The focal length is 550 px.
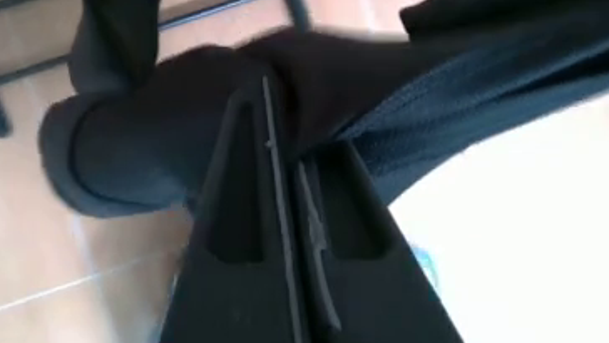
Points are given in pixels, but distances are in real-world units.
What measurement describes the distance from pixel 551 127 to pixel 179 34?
39.03 inches

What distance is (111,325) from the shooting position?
4.178ft

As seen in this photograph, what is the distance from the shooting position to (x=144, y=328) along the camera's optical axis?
129.2 centimetres

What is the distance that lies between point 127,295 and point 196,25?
66.4cm

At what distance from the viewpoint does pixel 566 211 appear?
1.533 meters

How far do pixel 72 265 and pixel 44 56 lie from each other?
496mm

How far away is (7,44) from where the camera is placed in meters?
1.171

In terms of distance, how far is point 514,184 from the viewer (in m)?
1.493

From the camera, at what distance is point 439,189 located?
4.736 feet

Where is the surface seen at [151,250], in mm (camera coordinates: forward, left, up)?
(1286, 366, -187)

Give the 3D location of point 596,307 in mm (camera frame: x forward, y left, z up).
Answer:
(1566, -758, -351)

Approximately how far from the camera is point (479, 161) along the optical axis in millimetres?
1466

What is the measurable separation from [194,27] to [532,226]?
1007mm

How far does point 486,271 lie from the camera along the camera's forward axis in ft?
4.872

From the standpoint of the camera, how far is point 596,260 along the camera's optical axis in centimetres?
156.1

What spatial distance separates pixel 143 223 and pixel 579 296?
45.20 inches

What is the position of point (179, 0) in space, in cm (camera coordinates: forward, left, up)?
(125.7, 30.0, 41.1)
